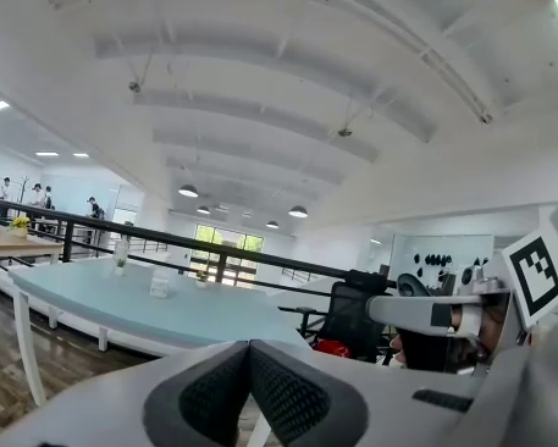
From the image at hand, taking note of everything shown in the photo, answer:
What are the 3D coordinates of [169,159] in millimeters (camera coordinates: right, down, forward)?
(-3509, -2238, 5363)

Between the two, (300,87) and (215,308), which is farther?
(300,87)

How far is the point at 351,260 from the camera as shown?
495.8cm

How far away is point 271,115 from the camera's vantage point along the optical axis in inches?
148.20

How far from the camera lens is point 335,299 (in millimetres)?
1491

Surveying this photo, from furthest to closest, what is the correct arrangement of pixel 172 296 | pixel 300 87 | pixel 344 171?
1. pixel 344 171
2. pixel 300 87
3. pixel 172 296

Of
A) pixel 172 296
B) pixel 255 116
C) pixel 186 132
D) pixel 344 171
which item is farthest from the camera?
pixel 344 171

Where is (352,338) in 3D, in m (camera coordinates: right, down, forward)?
(0.592, 0.855, 1.226)

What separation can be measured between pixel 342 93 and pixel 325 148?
183.9 cm

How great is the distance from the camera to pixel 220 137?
4.54m

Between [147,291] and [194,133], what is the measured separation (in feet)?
16.09

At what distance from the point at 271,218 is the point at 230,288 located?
660.0cm

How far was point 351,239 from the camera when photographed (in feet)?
17.13

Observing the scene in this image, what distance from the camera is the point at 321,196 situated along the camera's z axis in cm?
660.6

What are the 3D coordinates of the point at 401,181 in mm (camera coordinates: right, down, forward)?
(2747, -1001, 3927)

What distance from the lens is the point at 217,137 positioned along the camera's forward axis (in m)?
4.55

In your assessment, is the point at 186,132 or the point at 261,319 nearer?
the point at 261,319

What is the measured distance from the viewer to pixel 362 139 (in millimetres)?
3955

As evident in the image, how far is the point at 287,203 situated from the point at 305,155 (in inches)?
106.73

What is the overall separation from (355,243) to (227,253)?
445.1 centimetres

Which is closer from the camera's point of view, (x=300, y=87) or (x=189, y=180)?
(x=300, y=87)

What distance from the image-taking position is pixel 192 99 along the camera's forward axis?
3.32 meters

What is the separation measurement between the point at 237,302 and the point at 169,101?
433.9 centimetres
